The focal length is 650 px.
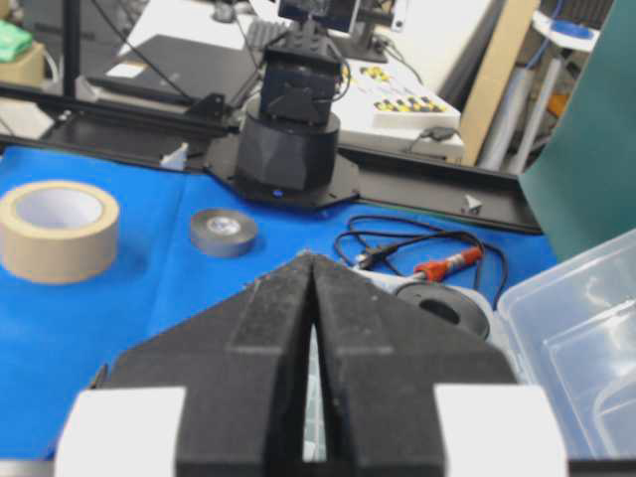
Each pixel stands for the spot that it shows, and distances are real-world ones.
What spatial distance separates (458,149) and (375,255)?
1.928ft

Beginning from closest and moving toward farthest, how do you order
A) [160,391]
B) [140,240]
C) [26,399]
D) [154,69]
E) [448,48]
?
1. [160,391]
2. [26,399]
3. [140,240]
4. [154,69]
5. [448,48]

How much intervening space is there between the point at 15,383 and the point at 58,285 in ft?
0.403

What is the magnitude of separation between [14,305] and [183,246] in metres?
0.176

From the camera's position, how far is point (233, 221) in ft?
2.291

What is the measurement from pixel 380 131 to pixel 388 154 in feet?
0.761

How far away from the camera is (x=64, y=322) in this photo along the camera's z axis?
1.778 ft

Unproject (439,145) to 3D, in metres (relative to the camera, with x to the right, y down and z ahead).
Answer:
(0.233, -0.189, 1.197)

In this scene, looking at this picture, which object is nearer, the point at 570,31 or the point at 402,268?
the point at 402,268

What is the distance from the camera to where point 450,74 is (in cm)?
259.4

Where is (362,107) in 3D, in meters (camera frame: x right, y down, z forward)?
(0.087, -0.253, 1.168)

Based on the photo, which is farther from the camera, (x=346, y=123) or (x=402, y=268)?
(x=346, y=123)

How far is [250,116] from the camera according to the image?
76.2cm

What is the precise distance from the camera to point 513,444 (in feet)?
0.257

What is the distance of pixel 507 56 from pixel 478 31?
0.183m

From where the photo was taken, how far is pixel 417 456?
7.5 cm

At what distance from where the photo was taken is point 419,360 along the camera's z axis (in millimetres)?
93

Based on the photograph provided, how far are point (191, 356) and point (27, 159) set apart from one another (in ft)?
2.503

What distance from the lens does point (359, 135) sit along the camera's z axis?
3.730 feet

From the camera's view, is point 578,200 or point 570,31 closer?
point 578,200

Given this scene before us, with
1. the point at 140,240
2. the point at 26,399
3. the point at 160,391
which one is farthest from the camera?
the point at 140,240

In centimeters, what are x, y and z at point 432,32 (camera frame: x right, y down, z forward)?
(45.7, -82.9, 248.3)

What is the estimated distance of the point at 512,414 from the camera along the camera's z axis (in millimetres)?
81
